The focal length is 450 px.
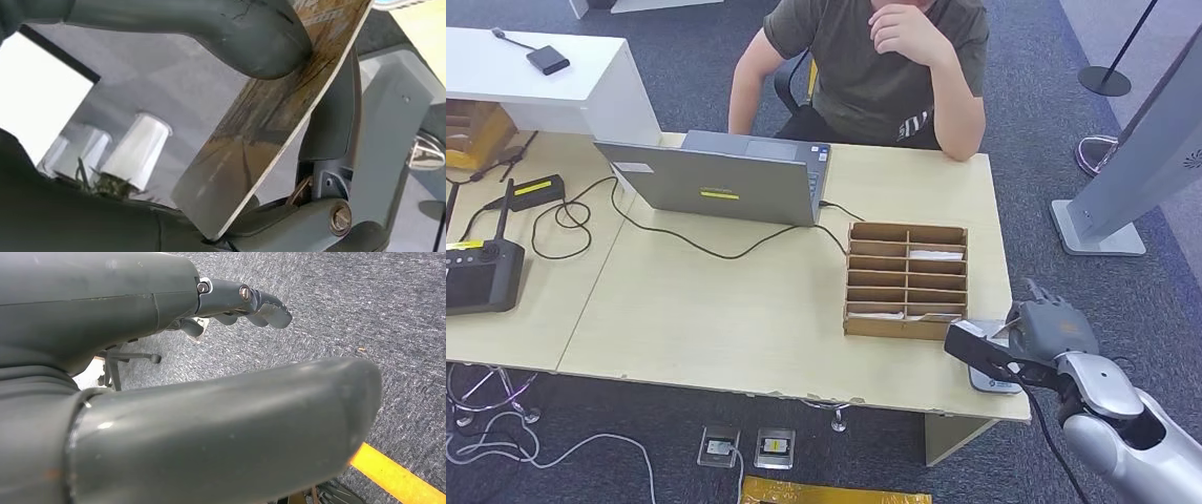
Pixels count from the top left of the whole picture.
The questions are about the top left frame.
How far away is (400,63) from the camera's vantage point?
53.79 inches

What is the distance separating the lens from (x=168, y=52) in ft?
6.817

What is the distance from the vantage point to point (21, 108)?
2.560 m

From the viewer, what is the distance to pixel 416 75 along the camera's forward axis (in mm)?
1385

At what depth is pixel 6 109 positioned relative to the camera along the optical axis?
8.301 ft

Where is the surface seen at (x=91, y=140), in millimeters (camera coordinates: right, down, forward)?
(-989, 107, 3669)

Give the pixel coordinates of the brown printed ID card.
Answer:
(295, 78)

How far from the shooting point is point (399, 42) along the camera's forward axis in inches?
52.94

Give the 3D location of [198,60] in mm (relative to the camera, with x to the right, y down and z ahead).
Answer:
(-103, -288, 2021)

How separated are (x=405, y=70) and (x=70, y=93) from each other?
6.269 feet

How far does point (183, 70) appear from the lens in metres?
2.167

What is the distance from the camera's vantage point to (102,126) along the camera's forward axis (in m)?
3.667
